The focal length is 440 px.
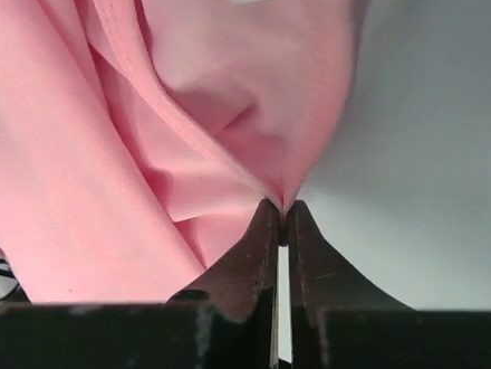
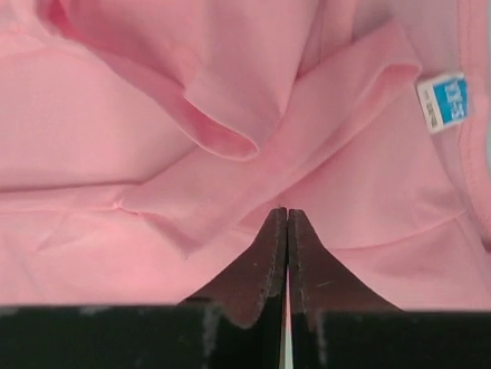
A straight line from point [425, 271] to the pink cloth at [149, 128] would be 172 mm long.
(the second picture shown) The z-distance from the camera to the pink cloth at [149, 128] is 243 mm.
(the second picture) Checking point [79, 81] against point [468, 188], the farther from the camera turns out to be point [79, 81].
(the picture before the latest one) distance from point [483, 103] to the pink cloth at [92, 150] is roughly 172 mm
